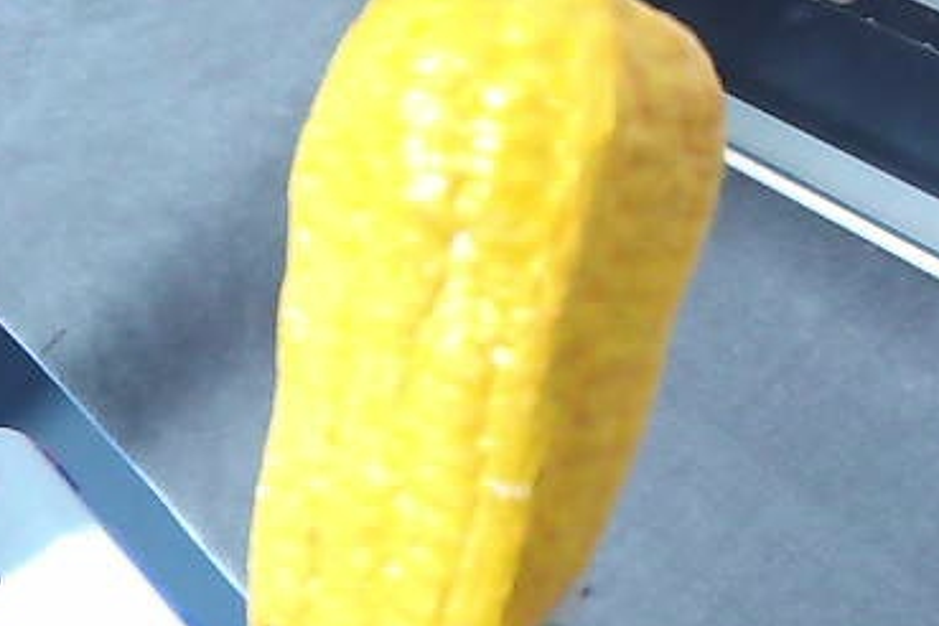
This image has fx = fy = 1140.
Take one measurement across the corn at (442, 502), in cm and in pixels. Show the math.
Real size ≈ 3.5 cm
Edges: (266, 447), (594, 550)
Size in the image = √((594 - 266)² + (550 - 447)²) = 344 px
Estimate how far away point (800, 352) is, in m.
0.462
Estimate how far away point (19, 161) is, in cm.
66.9
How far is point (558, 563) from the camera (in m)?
0.113
